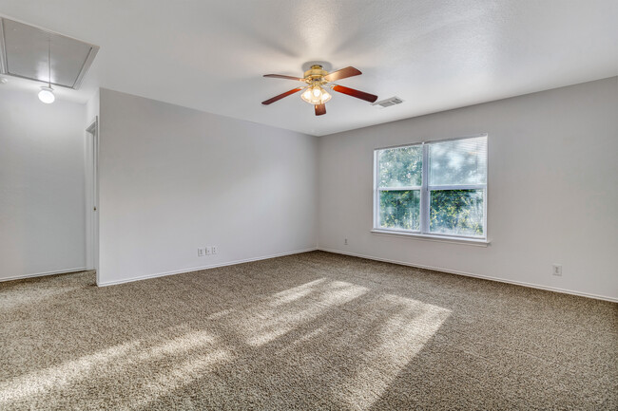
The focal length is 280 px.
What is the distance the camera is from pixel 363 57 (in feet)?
9.14

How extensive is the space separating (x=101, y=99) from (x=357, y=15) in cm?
336

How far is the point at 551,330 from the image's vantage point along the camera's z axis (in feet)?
8.23

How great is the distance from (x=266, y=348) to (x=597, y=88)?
456cm

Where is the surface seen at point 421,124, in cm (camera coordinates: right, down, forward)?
(189, -135, 472)

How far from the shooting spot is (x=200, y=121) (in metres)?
4.51

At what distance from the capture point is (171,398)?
163 centimetres

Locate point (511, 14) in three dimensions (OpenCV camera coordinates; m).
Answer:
(1.52, -1.44, 2.12)

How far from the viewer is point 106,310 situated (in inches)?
113

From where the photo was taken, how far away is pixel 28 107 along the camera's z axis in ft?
12.9

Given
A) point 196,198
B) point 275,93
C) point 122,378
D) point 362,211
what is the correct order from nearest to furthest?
point 122,378, point 275,93, point 196,198, point 362,211

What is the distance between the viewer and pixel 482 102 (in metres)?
4.04

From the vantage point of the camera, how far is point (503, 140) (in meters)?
3.91

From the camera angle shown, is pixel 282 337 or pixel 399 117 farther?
pixel 399 117

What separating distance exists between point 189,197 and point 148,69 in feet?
6.30

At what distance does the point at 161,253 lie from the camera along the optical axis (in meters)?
4.13

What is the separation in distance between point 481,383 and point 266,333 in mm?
1600

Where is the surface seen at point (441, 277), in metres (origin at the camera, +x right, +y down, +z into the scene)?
(1.96, 1.07, 4.16)

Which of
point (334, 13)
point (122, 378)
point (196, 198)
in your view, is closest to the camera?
point (122, 378)

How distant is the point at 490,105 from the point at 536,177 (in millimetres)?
1186

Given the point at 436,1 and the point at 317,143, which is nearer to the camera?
the point at 436,1

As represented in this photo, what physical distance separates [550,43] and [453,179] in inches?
85.7
